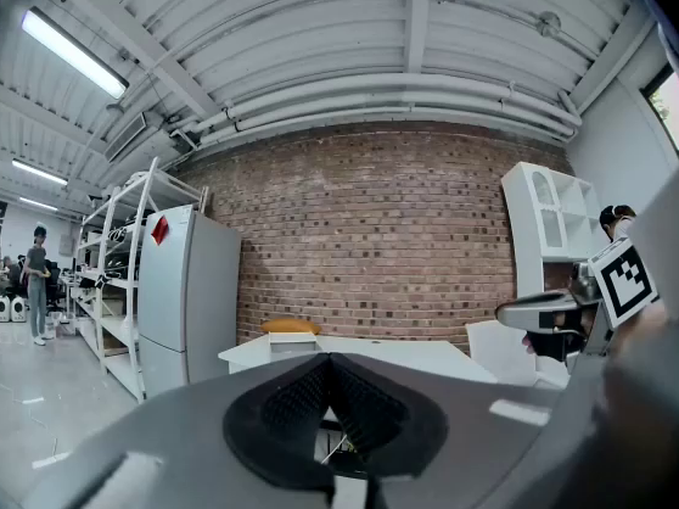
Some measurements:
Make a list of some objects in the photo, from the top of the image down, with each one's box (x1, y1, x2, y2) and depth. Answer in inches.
1. gray refrigerator: [138, 206, 241, 398]; 36.1 in
2. white box: [269, 332, 322, 360]; 34.4 in

